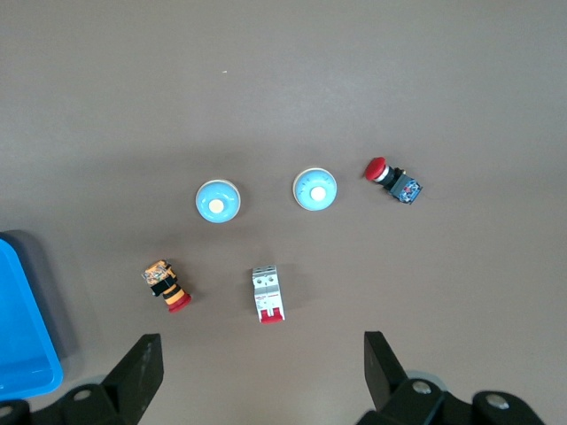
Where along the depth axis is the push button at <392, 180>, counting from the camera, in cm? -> 49.1 centimetres
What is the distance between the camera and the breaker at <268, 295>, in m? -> 0.483 metres
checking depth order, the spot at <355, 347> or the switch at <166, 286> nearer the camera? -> The switch at <166, 286>
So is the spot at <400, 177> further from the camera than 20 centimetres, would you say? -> Yes
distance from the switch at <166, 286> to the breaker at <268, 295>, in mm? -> 153 millimetres
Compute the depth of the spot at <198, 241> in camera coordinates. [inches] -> 20.5 inches
